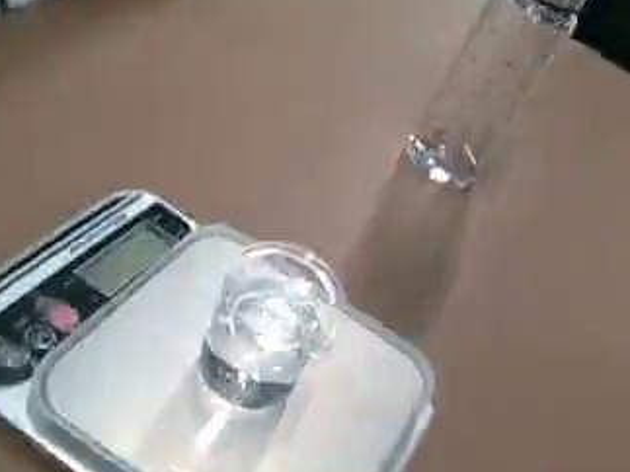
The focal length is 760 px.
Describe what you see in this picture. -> A clear container of clear liquid sits on a digital scale on a brown surface, with another clear glass-like object at the upper right.
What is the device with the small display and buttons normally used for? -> Weighing things
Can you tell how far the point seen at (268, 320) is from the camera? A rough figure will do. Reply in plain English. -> 316 mm or so.
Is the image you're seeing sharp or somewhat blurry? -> Somewhat blurry
